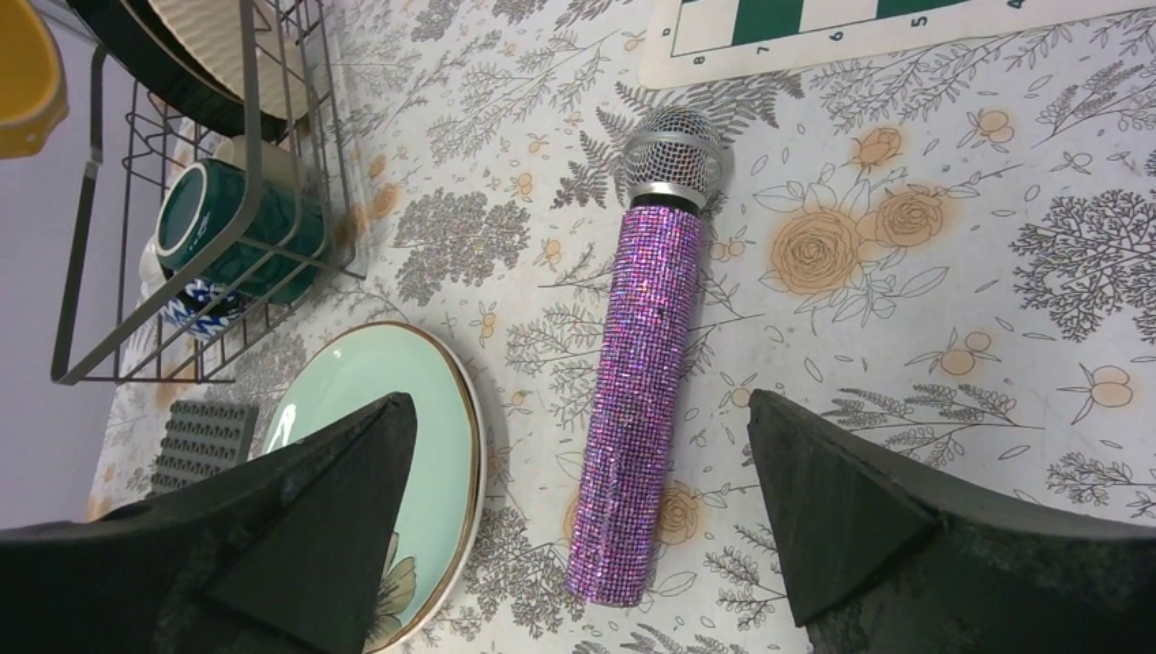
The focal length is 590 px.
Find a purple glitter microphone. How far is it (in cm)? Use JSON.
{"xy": [648, 394], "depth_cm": 26.5}
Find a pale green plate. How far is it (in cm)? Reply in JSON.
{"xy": [439, 463], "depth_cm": 35.1}
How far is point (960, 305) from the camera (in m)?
0.24
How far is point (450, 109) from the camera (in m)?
0.45
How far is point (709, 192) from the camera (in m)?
0.29
